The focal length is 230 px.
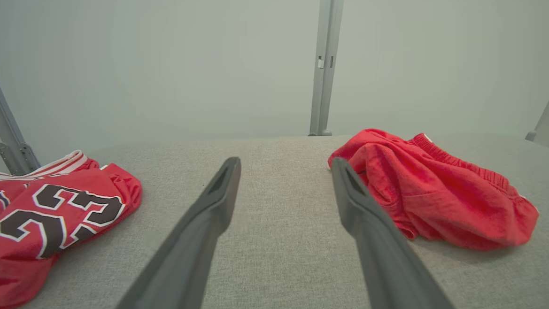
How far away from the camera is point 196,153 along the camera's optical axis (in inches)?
16.63

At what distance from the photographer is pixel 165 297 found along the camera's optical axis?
2.13 inches

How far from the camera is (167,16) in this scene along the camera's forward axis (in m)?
0.628

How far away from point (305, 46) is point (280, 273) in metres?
0.665

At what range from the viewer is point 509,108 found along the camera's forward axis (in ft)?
2.882

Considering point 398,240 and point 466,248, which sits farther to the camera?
point 466,248

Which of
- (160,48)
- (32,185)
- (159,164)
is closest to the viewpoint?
(32,185)

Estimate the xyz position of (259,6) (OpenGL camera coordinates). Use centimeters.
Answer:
(-4.0, 41.8, -63.9)

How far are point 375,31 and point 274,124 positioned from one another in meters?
0.437

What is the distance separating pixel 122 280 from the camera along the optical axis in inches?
8.38

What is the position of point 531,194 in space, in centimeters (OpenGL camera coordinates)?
(38.8, -6.0, -32.1)

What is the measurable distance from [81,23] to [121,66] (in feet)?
0.463

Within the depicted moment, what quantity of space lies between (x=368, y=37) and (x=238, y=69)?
0.425m

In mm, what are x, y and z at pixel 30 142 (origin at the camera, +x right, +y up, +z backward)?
(-826, 40, -753)

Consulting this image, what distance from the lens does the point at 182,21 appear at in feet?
2.092

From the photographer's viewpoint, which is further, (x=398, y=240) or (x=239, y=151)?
(x=239, y=151)

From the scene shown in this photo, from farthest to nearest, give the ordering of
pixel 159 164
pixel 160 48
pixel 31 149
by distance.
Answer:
pixel 31 149
pixel 160 48
pixel 159 164

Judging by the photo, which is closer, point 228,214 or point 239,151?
point 228,214

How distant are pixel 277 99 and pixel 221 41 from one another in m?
0.245

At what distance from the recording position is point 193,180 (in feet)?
1.129

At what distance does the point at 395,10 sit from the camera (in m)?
0.682

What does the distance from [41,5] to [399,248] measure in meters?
0.941

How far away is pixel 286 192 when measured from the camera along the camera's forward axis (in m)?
0.317
